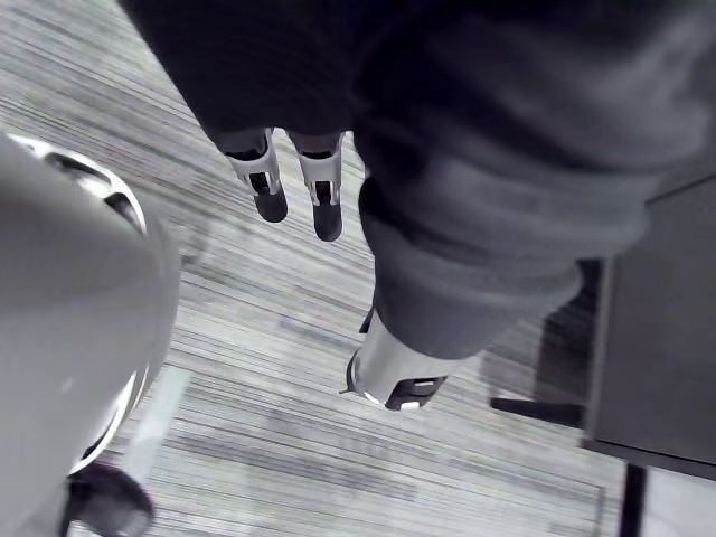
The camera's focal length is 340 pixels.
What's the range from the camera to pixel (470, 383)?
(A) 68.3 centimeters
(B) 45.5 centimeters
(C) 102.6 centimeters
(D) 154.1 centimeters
A
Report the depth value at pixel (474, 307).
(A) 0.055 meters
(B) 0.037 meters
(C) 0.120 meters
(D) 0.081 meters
D
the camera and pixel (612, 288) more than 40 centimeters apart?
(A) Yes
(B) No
A
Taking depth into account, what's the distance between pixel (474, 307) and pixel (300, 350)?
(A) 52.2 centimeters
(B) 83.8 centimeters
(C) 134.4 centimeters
A
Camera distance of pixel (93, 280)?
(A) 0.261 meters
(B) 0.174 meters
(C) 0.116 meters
C
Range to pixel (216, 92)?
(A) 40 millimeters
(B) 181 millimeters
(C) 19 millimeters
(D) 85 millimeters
D
